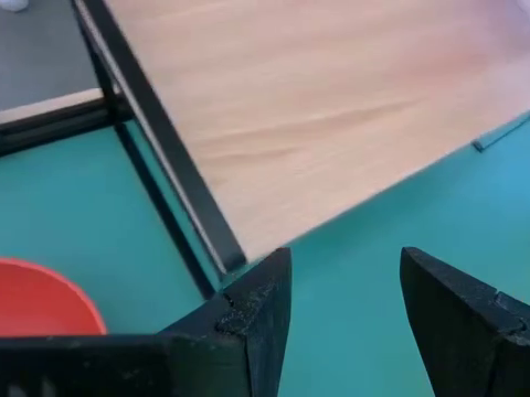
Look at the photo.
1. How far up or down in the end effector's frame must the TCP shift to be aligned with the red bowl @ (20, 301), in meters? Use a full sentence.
In the end effector's frame, the vertical correction needed to align with the red bowl @ (20, 301) is 0.097 meters down.
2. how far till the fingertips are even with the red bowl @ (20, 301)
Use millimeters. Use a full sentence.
Depth-wise, along the approach, the red bowl @ (20, 301) lies in front of the fingers by 115 millimeters.
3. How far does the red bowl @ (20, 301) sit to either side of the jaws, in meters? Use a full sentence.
Taken left-right from the claw, the red bowl @ (20, 301) is located 0.220 meters to the left.
